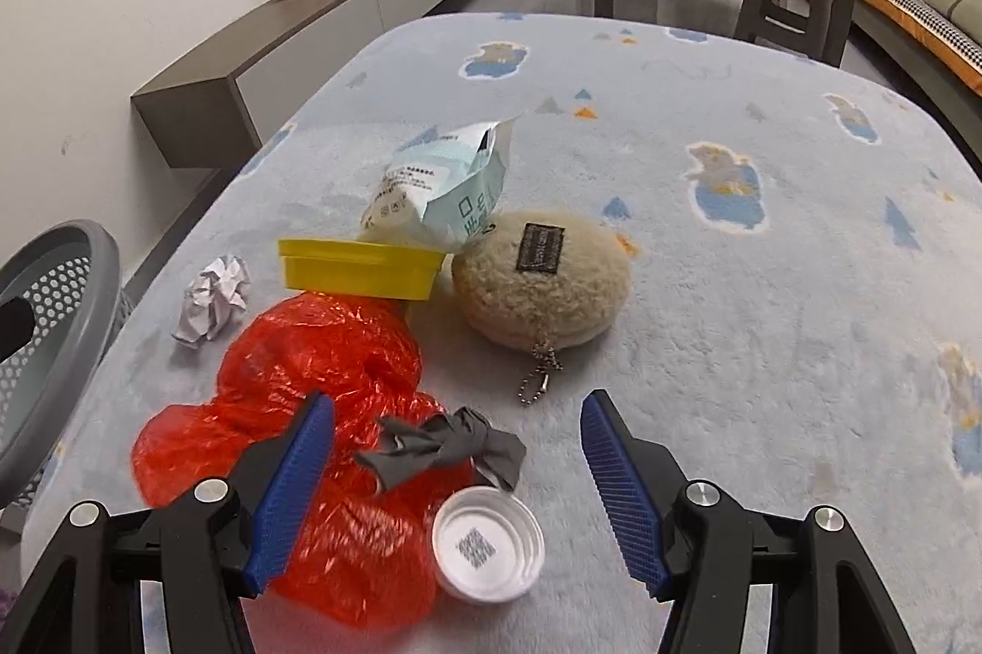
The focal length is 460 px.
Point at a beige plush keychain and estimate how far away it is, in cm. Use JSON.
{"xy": [540, 280], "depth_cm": 17.1}
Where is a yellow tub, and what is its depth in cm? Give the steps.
Location: (314, 264)
Opposite edges: (282, 261), (435, 276)
Size in the image = √((435 - 282)² + (276 - 261)²) = 154 px
Real size ≈ 6.0 cm
Depth = focal length · real size / size in the image = 460 · 6.0 / 154 = 17.9 cm
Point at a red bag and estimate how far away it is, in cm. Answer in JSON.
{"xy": [361, 565], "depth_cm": 10.6}
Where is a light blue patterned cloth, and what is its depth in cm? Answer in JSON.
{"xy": [832, 328], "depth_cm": 17.9}
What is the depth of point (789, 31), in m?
1.013
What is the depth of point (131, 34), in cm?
66.8
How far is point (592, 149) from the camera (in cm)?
28.4
